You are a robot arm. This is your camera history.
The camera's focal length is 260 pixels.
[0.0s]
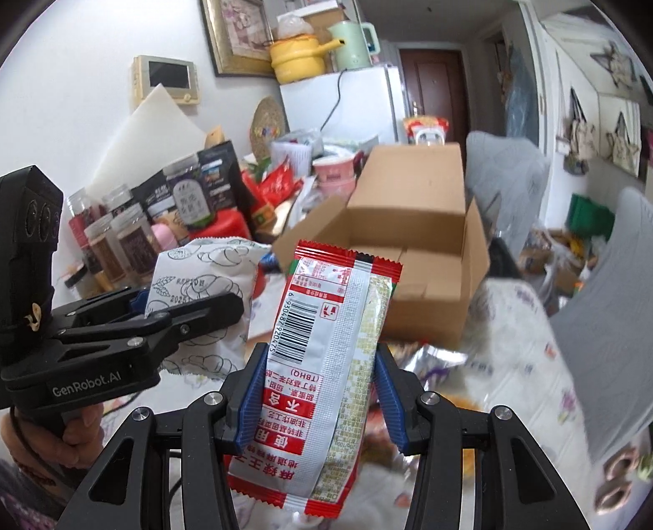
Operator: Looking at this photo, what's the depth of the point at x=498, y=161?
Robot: In camera coordinates, the point at x=498, y=161 has a depth of 0.611 metres.
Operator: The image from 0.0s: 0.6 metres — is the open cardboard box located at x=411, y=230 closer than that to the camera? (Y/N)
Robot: Y.
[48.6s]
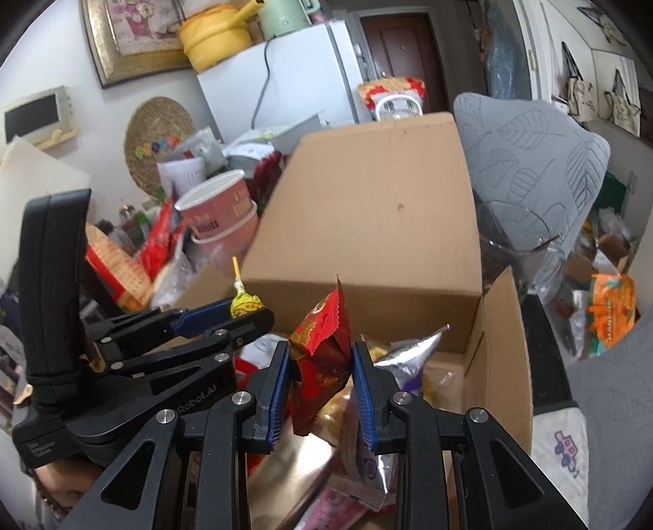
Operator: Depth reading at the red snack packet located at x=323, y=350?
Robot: Relative to the camera, the red snack packet located at x=323, y=350 sits at a depth of 0.095 metres.
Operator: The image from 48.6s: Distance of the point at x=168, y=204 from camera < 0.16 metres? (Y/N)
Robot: N.
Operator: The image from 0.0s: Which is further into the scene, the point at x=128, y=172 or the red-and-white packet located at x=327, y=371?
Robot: Of the point at x=128, y=172 and the red-and-white packet located at x=327, y=371, the one with the larger depth is the point at x=128, y=172.
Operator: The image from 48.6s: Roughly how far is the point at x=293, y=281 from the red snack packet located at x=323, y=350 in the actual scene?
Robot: A string stretched from the point at x=293, y=281 to the red snack packet located at x=323, y=350 would measure 0.141 metres.
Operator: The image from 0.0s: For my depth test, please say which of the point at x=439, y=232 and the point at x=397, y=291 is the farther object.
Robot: Between the point at x=397, y=291 and the point at x=439, y=232, the one that lies farther from the camera is the point at x=439, y=232.
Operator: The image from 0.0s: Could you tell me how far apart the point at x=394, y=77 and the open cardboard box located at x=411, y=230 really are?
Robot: Straight-line distance, the point at x=394, y=77 to the open cardboard box located at x=411, y=230: 0.773 metres.
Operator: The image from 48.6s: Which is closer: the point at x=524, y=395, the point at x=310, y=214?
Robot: Of the point at x=524, y=395 and the point at x=310, y=214, the shallower in depth is the point at x=524, y=395.
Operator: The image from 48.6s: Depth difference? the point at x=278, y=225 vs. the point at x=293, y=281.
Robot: How much farther the point at x=278, y=225 is than the point at x=293, y=281 from the camera: 0.042 metres.
